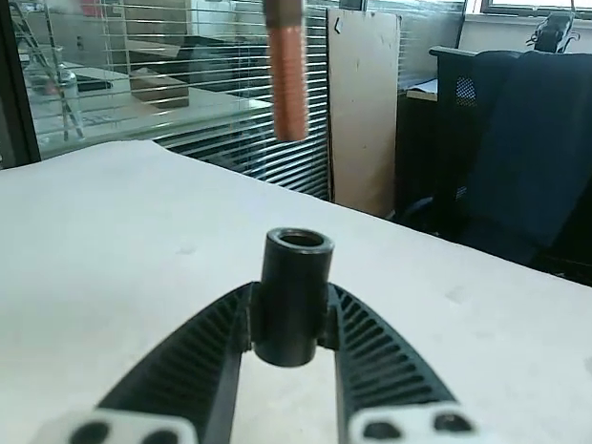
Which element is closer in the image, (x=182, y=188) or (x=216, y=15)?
(x=182, y=188)

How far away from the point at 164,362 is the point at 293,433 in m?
0.183

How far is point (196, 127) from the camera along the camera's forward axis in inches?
41.65

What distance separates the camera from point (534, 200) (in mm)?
469

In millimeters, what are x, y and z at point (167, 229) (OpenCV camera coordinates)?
(-135, 8, 457)

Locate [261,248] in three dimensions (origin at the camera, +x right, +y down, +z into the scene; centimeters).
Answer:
(-3.5, 2.7, 43.5)

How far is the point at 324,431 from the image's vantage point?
25.2cm

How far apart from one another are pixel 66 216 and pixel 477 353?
0.425 meters

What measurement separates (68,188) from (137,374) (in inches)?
20.21

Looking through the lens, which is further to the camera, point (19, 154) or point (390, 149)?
point (390, 149)

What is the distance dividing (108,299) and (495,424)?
290 millimetres

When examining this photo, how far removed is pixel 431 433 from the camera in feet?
0.241

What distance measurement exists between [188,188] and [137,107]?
47.6 centimetres

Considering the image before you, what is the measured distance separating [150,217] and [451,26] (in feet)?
6.984

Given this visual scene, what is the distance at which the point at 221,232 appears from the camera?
0.460 m

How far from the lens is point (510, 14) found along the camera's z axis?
2177 millimetres

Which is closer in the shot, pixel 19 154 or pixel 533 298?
pixel 533 298

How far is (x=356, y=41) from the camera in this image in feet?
4.542

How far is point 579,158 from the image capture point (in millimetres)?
439

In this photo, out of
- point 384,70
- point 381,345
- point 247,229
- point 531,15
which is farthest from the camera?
point 531,15

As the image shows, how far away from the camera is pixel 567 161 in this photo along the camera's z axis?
0.442m

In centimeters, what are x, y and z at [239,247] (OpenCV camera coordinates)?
(-5.7, 2.6, 43.3)

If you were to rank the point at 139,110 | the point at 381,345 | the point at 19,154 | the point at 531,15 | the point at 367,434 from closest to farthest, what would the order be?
the point at 367,434, the point at 381,345, the point at 19,154, the point at 139,110, the point at 531,15
